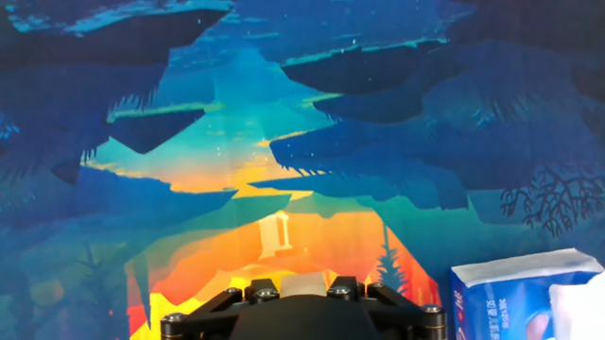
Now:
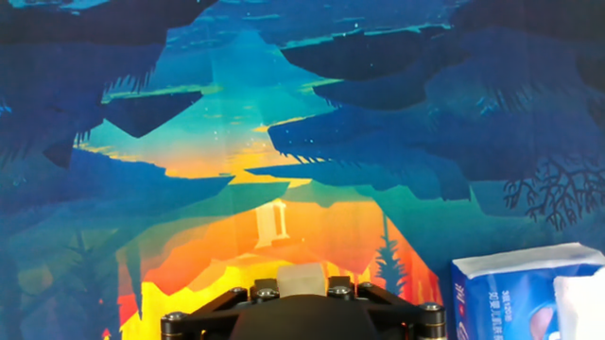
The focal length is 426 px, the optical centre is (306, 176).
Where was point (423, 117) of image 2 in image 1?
[420, 129]
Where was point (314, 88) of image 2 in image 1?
[314, 103]
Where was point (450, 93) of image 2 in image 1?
[447, 106]
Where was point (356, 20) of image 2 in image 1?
[354, 36]
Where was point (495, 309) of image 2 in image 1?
[493, 316]
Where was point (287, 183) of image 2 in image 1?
[289, 196]
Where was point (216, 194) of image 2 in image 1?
[220, 207]
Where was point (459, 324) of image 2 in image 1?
[459, 329]
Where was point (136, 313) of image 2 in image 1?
[145, 323]
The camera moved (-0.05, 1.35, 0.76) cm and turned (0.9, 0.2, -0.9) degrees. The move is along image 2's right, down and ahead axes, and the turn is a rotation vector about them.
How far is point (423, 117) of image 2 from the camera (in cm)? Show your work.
In image 1: (420, 129)
Lens distortion: small
Corrected for the turn = (420, 129) rotated by (-0.9, -0.2, 0.9) degrees = (419, 138)
Disparity in y = 138 - 117 = 21 px
Pixels from centre = 138 - 176 = -38 px
Depth = (focal length · move down - pixels from centre · move ahead) / disparity = (426 · 1.35 - (-38) · 0.76) / 21 = (575.1 - (-28.88)) / 21 = 603.98 / 21 = 28.8 cm
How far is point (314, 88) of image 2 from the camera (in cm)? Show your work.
In image 1: (314, 103)
Lens distortion: small
Corrected for the turn = (314, 103) rotated by (-0.9, -0.2, 0.9) degrees = (314, 110)
Disparity in y = 110 - 88 = 22 px
Pixels from centre = 110 - 176 = -66 px
Depth = (focal length · move down - pixels from centre · move ahead) / disparity = (426 · 1.35 - (-66) · 0.76) / 22 = (575.1 - (-50.16)) / 22 = 625.26 / 22 = 28.4 cm
